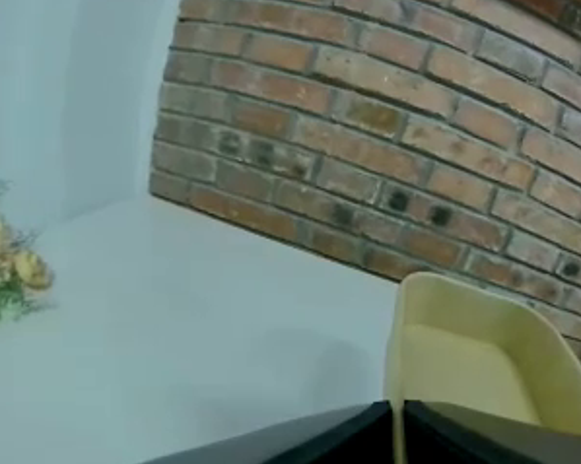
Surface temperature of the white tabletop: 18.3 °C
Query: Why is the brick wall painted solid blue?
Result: It isn't; the bricks are reddish-brown and grey.
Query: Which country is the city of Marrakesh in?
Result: Marrakesh is in Morocco.
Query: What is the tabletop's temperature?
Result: 18.3 °C
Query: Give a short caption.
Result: Gripper at a yellow tray near a brick wall
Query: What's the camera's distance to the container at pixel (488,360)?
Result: 147 mm.
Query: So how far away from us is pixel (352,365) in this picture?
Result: 318 mm.
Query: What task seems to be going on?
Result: A gripper seems to be grasping the edge of a pale yellow container on a white surface.
